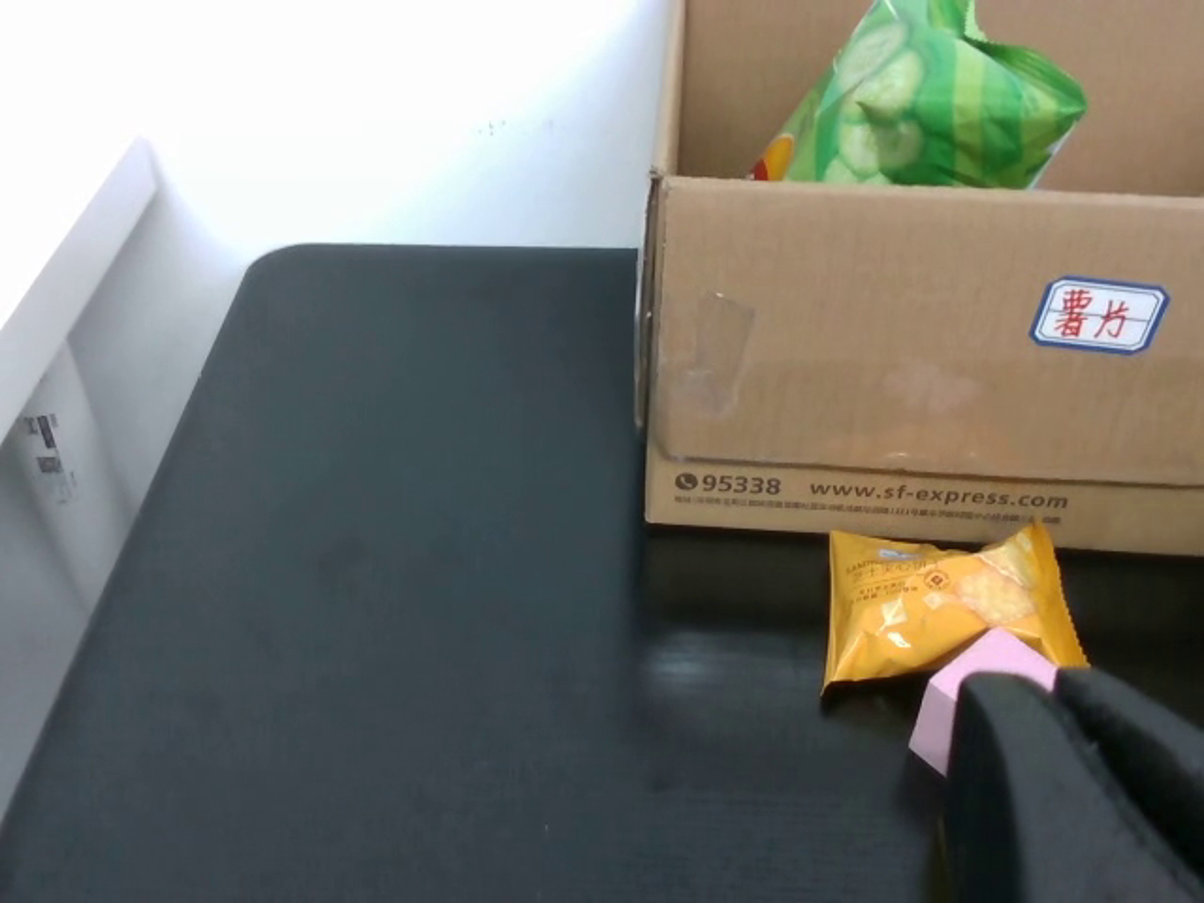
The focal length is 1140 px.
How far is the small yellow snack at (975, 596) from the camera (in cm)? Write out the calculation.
Physical size ≈ 8.3 cm
Edge pixels: (829, 613), (1061, 587)
Size in pixels = √((1061 - 829)² + (613 - 587)²) = 233 px
Distance = focal length × physical size / size in pixels = 1140 × 8.3 / 233 = 40.6 cm
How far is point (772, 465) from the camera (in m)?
0.434
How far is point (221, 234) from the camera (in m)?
0.680
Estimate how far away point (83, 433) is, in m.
0.626
